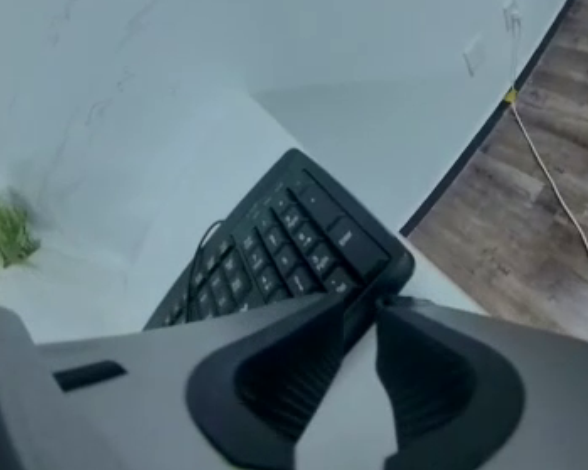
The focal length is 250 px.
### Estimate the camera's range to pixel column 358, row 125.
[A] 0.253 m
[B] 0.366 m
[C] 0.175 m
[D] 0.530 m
D

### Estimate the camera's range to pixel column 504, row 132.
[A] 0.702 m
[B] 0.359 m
A

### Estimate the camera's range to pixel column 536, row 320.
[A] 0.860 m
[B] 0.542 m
B

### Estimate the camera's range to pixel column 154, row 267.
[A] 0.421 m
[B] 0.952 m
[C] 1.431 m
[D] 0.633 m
A

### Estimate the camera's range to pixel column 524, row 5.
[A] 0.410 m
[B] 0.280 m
A

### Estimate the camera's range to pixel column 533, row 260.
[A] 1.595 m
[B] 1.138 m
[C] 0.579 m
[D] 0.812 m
C

